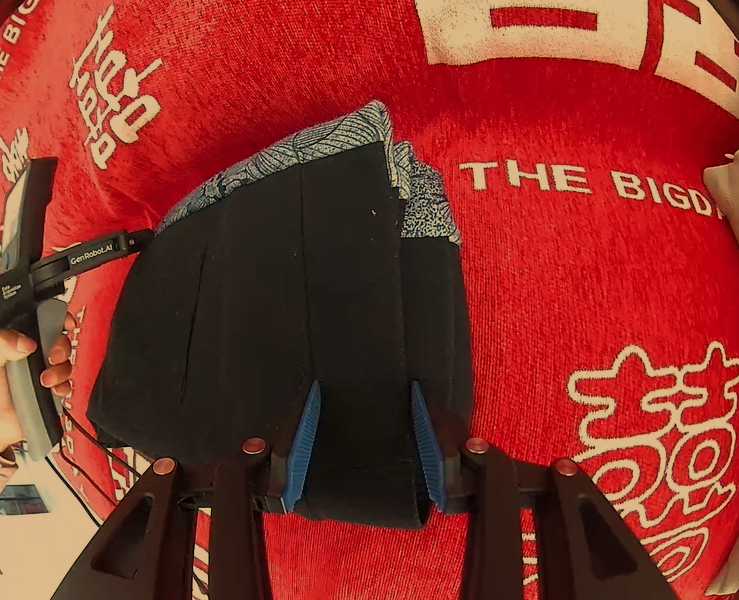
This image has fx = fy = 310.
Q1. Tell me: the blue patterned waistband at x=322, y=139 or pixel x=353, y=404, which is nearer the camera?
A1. pixel x=353, y=404

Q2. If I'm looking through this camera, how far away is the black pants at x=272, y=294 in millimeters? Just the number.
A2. 165

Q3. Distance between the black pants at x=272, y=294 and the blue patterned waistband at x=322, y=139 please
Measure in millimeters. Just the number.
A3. 108

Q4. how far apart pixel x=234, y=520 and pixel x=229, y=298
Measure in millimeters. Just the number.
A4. 148

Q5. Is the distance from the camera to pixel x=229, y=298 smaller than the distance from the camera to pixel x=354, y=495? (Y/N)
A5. N

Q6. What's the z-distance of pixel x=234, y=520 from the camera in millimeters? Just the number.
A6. 51

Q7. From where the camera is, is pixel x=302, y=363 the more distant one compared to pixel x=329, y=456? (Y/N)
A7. Y

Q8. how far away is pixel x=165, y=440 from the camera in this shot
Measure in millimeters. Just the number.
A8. 166

